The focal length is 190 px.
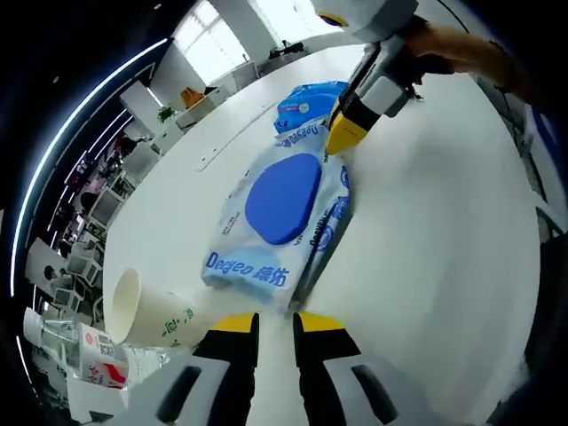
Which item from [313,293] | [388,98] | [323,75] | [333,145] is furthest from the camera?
[323,75]

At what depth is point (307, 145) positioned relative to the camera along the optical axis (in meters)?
0.207

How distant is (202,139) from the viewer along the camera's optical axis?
543 millimetres

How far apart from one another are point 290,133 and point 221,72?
422.9 cm

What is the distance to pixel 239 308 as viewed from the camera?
0.160 meters

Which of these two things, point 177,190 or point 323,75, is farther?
point 323,75

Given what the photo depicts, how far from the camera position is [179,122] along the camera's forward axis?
2.657m

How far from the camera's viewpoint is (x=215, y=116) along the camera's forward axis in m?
0.699

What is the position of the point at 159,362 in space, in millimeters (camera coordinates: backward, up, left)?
(-141, -164, 145)

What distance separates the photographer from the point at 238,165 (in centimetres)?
30.9

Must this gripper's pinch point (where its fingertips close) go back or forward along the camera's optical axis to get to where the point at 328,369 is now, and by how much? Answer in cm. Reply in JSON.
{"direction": "back", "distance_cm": 7.0}

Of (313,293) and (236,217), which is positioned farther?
(236,217)

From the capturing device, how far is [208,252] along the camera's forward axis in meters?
0.192

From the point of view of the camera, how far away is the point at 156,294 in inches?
4.96

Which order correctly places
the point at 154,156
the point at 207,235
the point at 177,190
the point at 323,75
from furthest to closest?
the point at 154,156 > the point at 323,75 > the point at 177,190 > the point at 207,235

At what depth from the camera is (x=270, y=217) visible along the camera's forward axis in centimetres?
17.9

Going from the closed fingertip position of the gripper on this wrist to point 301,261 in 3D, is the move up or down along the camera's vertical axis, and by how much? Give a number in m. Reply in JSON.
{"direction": "up", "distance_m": 0.022}

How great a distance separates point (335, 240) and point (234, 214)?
11.0 centimetres

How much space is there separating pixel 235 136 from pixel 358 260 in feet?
1.309

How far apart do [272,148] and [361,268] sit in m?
0.185

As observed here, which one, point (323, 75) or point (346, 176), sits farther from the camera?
point (323, 75)

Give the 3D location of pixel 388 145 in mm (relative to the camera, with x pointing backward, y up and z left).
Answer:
(-193, 100, -135)

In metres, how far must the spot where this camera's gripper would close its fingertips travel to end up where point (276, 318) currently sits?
0.032

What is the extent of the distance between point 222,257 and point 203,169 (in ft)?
0.884

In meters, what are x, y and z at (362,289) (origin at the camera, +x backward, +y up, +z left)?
(-0.127, -0.049, -0.061)

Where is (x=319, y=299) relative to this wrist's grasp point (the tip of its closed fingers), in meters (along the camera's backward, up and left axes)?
(-0.013, -0.008, -0.032)

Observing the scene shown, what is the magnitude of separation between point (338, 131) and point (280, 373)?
0.207 metres
